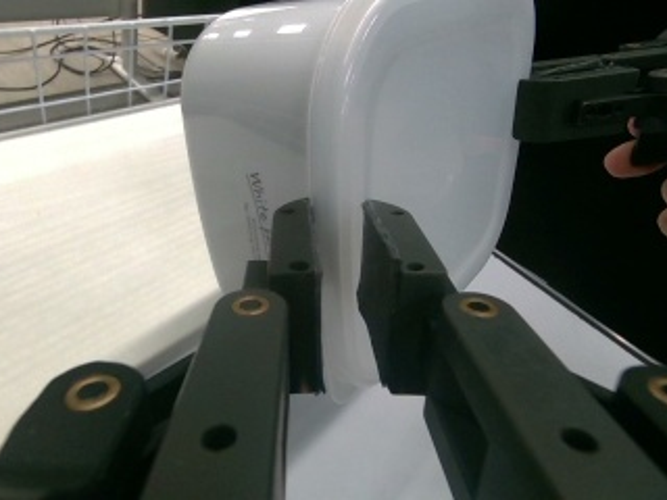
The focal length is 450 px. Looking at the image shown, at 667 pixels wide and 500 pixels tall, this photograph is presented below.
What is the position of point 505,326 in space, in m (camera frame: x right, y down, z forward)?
(0.027, 0.012, 0.073)

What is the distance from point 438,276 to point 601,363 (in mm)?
551

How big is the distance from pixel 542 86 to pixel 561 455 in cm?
15.8

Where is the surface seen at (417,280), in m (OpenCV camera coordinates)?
(0.015, 0.006, 0.084)

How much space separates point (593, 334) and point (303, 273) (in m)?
0.590

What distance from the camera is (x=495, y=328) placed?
7.2 centimetres

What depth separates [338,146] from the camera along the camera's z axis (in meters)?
0.118

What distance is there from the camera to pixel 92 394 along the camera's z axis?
60mm

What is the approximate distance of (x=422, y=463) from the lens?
0.387 meters

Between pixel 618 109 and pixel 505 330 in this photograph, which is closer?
pixel 505 330

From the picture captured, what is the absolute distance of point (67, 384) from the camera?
60 millimetres

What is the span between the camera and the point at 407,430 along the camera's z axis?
405 millimetres

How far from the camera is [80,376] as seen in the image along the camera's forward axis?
0.061 m

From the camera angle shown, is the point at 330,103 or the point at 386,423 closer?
the point at 330,103

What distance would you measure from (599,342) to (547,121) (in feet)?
1.574

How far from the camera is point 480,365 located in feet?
0.204

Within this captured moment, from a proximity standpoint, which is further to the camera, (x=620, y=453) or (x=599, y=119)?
(x=599, y=119)
